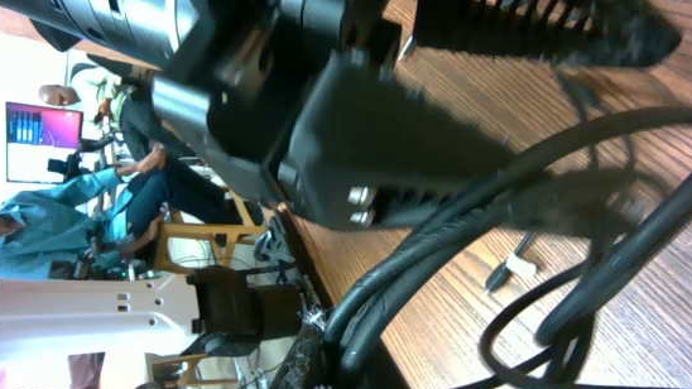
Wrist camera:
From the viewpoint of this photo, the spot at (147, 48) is 114 mm away.
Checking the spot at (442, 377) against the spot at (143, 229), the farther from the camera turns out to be the spot at (143, 229).
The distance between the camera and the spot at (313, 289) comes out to 498 mm.
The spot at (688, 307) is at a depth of 217 mm.
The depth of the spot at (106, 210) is 1778 mm.
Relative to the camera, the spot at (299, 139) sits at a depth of 71 mm.
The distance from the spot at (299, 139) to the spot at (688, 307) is 252 mm.
